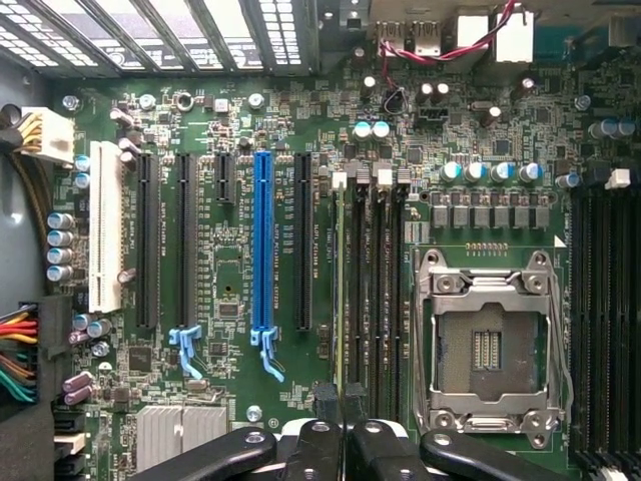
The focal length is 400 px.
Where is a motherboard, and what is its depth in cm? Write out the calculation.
Location: (348, 227)
Edge pixels: (56, 271), (571, 267)
Span in the image = sqrt((571 - 56)^2 + (271 - 267)^2) = 515 px
Physical span: about 26.8 cm
Distance from the camera = focal length * physical span / span in the image = 400 * 26.8 / 515 = 20.8 cm
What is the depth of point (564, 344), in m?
0.203
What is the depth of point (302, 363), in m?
0.208
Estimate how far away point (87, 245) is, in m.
0.211
